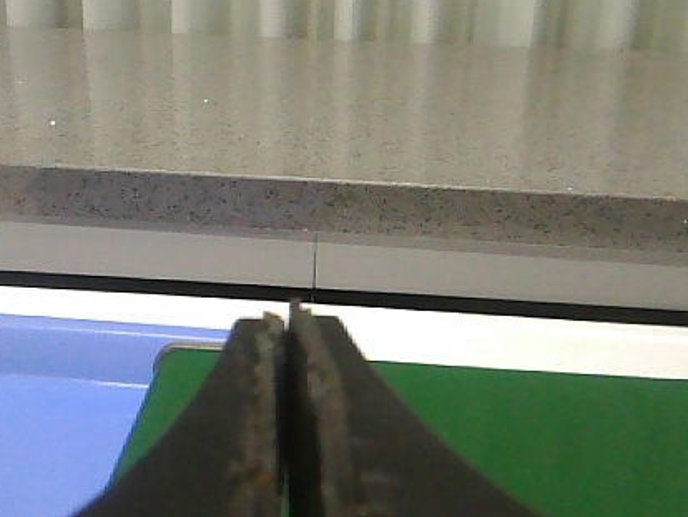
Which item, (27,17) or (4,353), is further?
(27,17)

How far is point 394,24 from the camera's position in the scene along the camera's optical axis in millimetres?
1103

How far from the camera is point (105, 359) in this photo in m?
0.485

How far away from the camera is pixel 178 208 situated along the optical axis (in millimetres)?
577

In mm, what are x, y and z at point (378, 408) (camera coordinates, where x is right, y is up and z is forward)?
(4, -16, 91)

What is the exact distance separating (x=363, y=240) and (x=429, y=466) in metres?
0.509

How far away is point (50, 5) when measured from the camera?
1112 mm

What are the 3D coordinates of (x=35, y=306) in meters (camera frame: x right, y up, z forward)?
(-0.220, -0.035, 0.574)

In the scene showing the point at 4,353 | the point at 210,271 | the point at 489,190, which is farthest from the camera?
the point at 210,271

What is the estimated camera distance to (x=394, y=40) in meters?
1.108

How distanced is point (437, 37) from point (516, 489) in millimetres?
854

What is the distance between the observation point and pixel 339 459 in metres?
0.081

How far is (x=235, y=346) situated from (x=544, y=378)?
308mm

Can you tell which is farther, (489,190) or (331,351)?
(489,190)

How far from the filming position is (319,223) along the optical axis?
58.0 centimetres

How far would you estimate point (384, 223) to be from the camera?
57.8 cm

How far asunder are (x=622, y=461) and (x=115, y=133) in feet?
1.498

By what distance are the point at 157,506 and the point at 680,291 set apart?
588mm

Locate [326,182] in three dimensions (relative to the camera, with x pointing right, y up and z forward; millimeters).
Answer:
(-12, 53, 565)

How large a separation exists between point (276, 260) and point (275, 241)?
1.5 centimetres

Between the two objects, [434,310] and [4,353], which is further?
[434,310]

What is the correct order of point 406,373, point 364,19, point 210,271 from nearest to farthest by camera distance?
point 406,373 → point 210,271 → point 364,19

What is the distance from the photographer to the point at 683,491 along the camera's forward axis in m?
0.331
